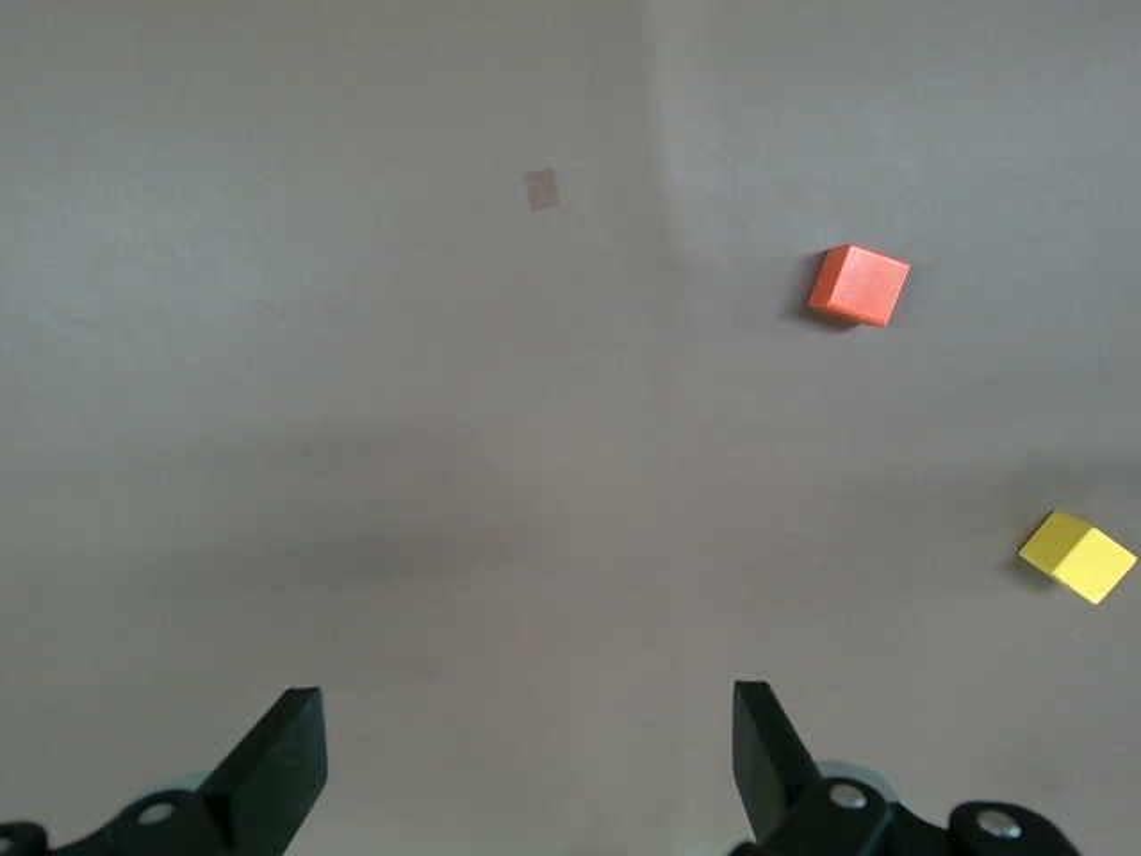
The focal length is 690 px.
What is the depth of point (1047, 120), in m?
0.53
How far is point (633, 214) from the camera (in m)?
0.55
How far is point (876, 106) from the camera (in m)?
0.53
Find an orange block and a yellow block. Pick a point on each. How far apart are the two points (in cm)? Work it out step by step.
Orange block: pixel (858, 288), depth ≈ 51.8 cm
Yellow block: pixel (1077, 557), depth ≈ 55.9 cm
Difference across the image ≈ 28.8 cm
Depth difference = 55.9 - 51.8 = 4.1 cm
Distance = √(difference across the image² + depth difference²) = √(28.8² + 4.1²) = 29.1 cm
